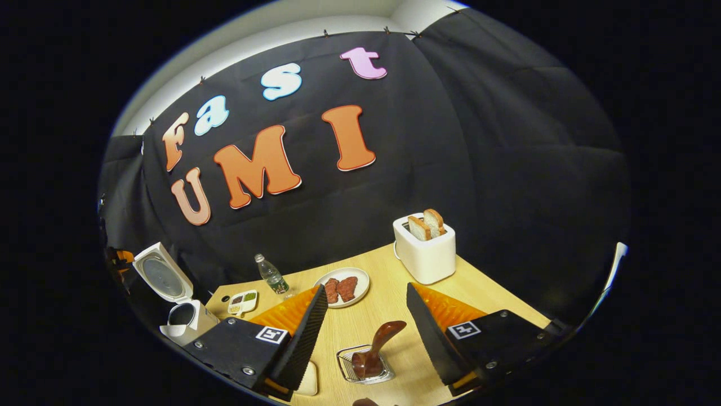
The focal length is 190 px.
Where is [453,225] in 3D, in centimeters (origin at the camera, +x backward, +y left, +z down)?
(-82.6, -46.3, 11.0)

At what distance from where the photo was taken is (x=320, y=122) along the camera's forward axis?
2.119 feet

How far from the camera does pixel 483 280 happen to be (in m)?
0.358

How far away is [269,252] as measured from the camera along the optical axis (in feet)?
2.444

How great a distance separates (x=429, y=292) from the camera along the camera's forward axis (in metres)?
0.118

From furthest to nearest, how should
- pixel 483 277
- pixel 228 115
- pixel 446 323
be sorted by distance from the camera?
pixel 228 115 → pixel 483 277 → pixel 446 323

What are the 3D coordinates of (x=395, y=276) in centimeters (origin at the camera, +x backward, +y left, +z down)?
(-52.6, -10.9, 24.8)

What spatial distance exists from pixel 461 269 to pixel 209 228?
107.9 centimetres

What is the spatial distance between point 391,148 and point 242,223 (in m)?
0.753

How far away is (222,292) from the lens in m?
0.631

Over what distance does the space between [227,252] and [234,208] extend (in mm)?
282

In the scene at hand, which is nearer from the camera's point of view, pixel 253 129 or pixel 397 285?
pixel 397 285

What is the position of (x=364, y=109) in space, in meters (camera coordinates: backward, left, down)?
(-0.657, -0.015, -0.456)

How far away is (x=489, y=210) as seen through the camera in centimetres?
72.2

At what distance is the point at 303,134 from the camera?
64.7 cm

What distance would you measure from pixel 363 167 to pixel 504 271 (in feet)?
2.955

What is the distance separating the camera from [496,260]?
695 millimetres

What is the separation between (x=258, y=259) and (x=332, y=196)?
394 mm

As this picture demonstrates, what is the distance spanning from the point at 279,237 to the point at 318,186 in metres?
0.309

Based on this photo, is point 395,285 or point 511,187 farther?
point 511,187

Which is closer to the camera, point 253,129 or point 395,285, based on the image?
point 395,285

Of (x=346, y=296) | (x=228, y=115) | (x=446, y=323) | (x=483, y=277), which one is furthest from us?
(x=228, y=115)

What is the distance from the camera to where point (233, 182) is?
64.2cm
